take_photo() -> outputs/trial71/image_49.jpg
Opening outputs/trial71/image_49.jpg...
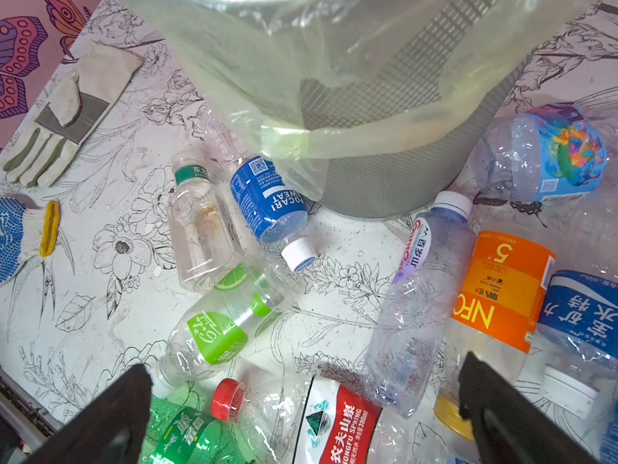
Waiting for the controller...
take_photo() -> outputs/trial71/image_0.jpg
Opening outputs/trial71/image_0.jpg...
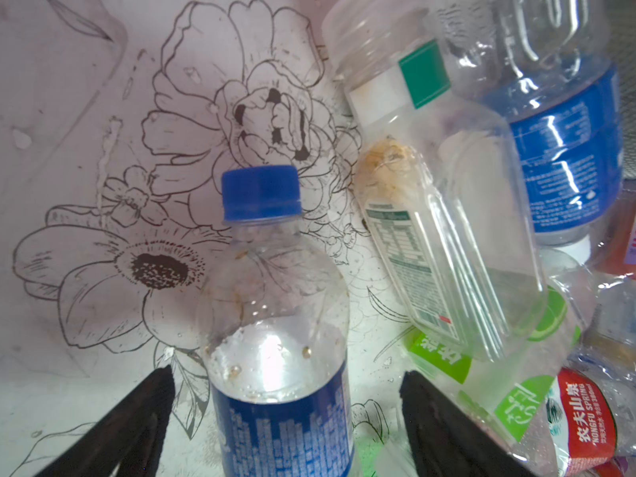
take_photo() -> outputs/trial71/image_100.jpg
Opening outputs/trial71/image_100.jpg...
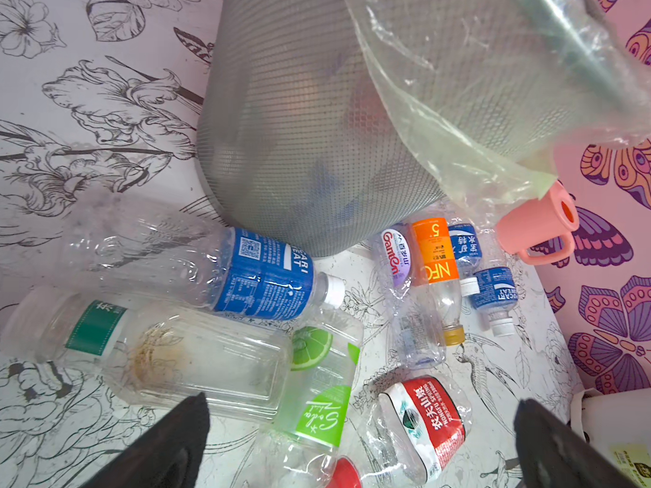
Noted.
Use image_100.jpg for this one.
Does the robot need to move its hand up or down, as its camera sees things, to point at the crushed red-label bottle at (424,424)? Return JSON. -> {"result": "down"}
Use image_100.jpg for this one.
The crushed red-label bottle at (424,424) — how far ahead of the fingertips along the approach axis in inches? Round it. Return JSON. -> {"result_in": 6}
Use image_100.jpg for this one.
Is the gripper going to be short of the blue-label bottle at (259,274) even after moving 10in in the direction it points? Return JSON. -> {"result": false}
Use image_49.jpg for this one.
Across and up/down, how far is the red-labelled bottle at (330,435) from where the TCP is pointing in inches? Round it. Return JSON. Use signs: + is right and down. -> {"right_in": 1, "down_in": 8}
